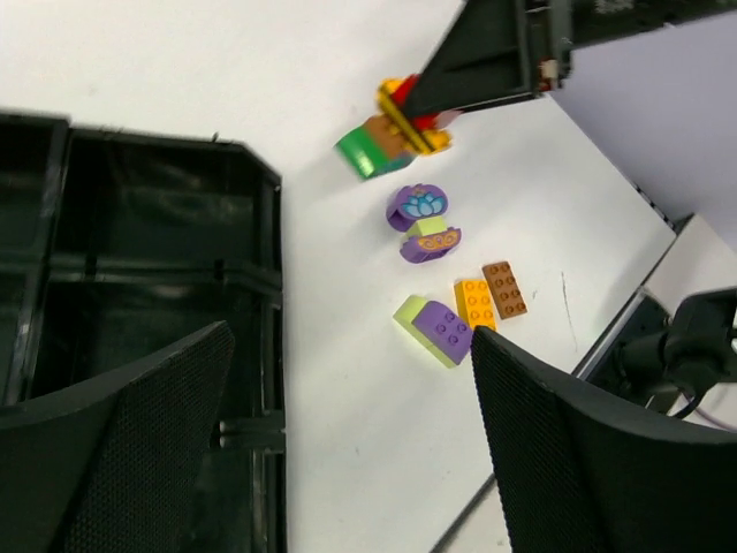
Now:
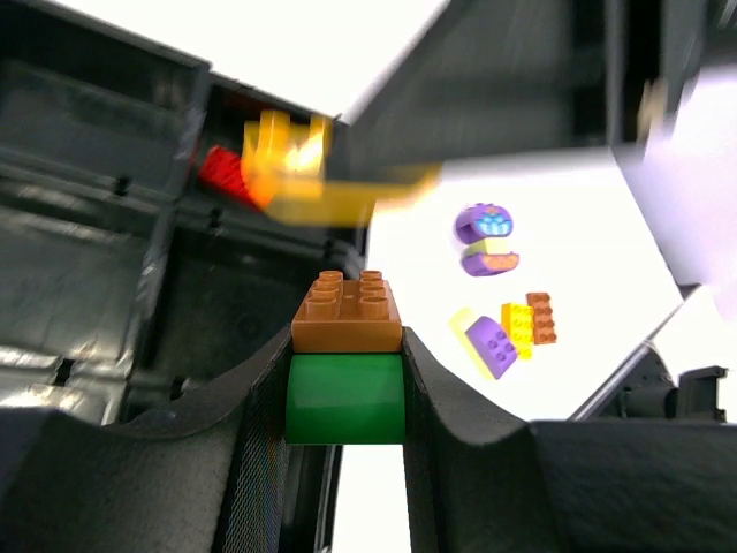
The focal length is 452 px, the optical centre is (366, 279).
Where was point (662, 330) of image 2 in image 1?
[656, 270]
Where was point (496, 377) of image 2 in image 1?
[457, 362]
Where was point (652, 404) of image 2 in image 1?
[648, 355]
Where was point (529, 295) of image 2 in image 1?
[485, 268]
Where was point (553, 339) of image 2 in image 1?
[521, 309]
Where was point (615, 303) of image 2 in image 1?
[593, 256]
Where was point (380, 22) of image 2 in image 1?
[271, 37]
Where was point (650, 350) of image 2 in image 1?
[645, 297]
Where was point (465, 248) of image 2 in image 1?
[403, 235]
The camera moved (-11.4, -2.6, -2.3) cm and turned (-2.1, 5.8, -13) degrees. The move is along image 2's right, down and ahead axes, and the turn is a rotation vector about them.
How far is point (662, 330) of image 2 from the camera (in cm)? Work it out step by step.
In image 1: (656, 270)
Lens distortion: small
With the camera's turn undone = (656, 270) rotated by (2.1, -5.8, 13) degrees = (592, 311)
Parallax in x = 592 - 662 = -70 px
Pixels from centre = 592 - 366 = 226 px
Depth = (focal length · move right - pixels from centre · move ahead) / parallax = (452 · (-11.4) - 226 · (-2.3)) / (-70) = (-5152.8 - (-519.8)) / (-70) = -4633 / (-70) = 66.2 cm
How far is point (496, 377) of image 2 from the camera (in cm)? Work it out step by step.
In image 1: (457, 362)
Lens distortion: small
With the camera's turn undone = (457, 362) rotated by (2.1, -5.8, 13) degrees = (392, 357)
Parallax in x = 392 - 496 = -104 px
Pixels from centre = 392 - 366 = 26 px
Depth = (focal length · move right - pixels from centre · move ahead) / parallax = (452 · (-11.4) - 26 · (-2.3)) / (-104) = (-5152.8 - (-59.8)) / (-104) = -5093 / (-104) = 49.0 cm
